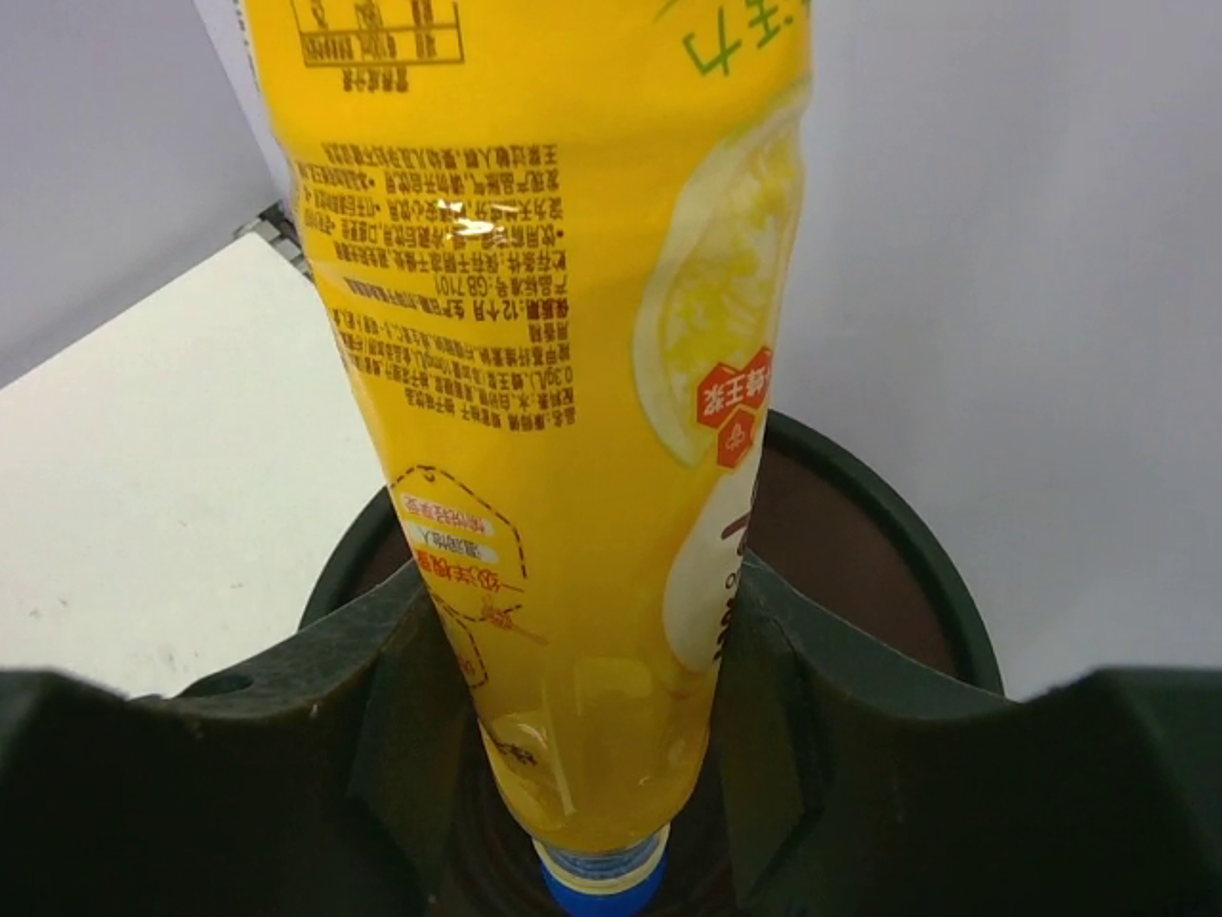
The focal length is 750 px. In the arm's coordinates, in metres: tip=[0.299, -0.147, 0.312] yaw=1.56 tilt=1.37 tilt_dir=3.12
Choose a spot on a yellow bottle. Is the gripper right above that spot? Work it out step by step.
Yellow bottle: at (548, 190)
Where the gripper would land: (592, 550)
Gap right in the picture ≈ -0.004 m
Gap up in the picture ≈ -0.007 m, after correcting for the viewing angle (in raw pixels, the point is above the landing spot)
Picture right, in the arm's axes = (cos(yaw), sin(yaw)) = (cos(1.56), sin(1.56)) = (0.011, 1.000)
Picture up, in the arm's axes = (-sin(yaw), cos(yaw)) = (-1.000, 0.011)
Move = gap right × picture right + gap up × picture up = -0.004 × (0.011, 1.000) + (-0.007) × (-1.000, 0.011) = (0.007, -0.004) m
Target = tip + move = (0.299, -0.147) + (0.007, -0.004) = (0.306, -0.151) m
Distance to move = √(0.007² + (-0.004)²) = 0.008 m
Lined up (within 0.02 m)? 0.008 < 0.02, so yes
